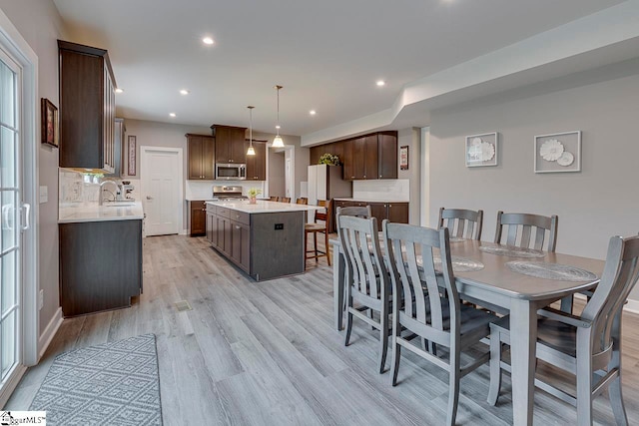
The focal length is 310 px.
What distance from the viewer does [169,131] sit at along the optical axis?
7.09m

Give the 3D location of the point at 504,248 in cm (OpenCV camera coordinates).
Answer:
(133, 26, 223)

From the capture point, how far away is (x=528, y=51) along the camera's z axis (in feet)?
10.2

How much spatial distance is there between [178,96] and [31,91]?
3.36 metres

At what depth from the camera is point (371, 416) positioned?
5.24 ft

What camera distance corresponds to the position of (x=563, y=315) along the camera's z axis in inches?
60.5

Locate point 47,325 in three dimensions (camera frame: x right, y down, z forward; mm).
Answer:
(-2034, 843, 2320)

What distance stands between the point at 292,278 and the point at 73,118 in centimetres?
276

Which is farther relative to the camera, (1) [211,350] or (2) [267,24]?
(2) [267,24]

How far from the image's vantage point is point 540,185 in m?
3.59

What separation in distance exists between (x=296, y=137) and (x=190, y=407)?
776 centimetres

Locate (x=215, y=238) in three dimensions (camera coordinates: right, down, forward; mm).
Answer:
(-1837, 457, 5465)

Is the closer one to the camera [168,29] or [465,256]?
[465,256]

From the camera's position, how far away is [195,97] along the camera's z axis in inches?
202

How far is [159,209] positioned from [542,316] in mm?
7289

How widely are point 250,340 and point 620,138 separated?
3886mm

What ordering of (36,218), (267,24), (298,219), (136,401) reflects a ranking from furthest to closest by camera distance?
(298,219), (267,24), (36,218), (136,401)

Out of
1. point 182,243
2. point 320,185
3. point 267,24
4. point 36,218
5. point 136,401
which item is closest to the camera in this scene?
point 136,401

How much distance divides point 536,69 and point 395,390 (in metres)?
3.30

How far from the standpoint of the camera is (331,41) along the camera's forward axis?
3.19 meters

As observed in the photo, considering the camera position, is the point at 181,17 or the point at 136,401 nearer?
the point at 136,401

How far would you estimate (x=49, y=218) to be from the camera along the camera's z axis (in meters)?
2.36

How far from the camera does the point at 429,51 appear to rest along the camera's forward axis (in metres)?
3.41
